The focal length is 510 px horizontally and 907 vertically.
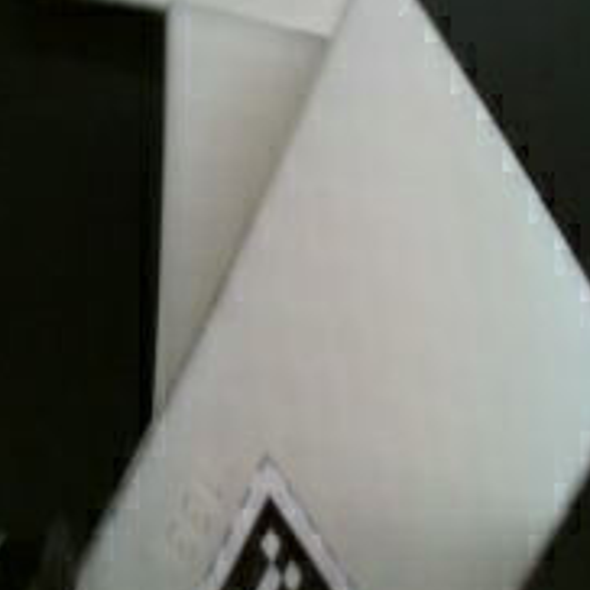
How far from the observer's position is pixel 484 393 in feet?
0.28

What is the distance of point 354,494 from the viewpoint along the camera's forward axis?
87mm

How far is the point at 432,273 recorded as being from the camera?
0.08 meters

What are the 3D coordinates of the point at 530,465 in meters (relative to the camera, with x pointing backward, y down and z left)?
(-0.087, 0.016, -0.040)

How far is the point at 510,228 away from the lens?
0.08 m

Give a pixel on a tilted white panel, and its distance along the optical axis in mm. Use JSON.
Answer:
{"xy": [387, 329], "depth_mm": 84}

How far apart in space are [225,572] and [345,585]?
2.1cm

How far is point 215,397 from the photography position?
8.4cm

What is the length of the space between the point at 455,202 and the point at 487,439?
24 mm

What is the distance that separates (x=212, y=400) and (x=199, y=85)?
0.04 meters

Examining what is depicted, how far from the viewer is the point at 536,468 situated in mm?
87

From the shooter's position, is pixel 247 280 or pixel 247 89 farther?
pixel 247 89

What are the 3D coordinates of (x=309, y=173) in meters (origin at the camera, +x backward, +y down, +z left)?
(-0.081, -0.011, -0.002)

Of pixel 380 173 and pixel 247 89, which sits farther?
pixel 247 89

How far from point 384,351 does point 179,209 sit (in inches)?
1.90

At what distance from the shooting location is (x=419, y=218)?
0.267ft

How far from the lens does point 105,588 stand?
8.7 cm
